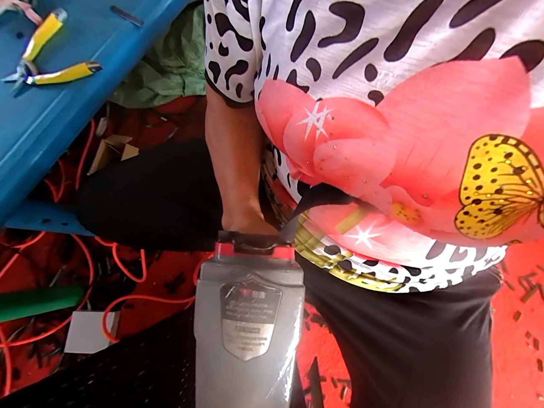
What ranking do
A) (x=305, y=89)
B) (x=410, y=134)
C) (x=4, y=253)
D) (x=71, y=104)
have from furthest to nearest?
(x=4, y=253) > (x=71, y=104) > (x=305, y=89) > (x=410, y=134)

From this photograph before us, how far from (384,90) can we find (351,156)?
0.160 feet

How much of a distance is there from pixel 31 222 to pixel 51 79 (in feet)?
0.826

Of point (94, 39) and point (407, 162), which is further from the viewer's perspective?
point (94, 39)

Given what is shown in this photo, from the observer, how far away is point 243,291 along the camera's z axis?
0.136 m

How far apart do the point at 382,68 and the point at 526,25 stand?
61 millimetres

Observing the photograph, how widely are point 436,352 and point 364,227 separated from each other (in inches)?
7.51

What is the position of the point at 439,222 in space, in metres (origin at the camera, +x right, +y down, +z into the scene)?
(0.118, 0.013, 0.180)

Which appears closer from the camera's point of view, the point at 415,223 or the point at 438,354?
the point at 415,223

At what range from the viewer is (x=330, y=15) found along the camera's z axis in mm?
161

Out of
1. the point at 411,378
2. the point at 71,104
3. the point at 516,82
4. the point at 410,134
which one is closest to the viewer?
the point at 516,82

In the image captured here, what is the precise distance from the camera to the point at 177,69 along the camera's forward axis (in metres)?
0.817

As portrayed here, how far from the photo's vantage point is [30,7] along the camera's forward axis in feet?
1.219

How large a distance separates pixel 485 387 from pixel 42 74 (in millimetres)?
683

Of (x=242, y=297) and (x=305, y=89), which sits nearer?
(x=242, y=297)

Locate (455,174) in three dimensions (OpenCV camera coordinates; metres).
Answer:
(0.113, -0.018, 0.156)

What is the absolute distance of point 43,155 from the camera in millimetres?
341

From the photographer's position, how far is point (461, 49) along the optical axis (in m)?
0.127

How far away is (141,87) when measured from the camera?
2.836 feet

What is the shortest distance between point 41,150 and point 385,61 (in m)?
0.417

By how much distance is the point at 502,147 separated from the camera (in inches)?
5.38

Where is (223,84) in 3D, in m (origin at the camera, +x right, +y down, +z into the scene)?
(-0.054, -0.133, 0.282)

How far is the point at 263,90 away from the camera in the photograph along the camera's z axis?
0.227 metres
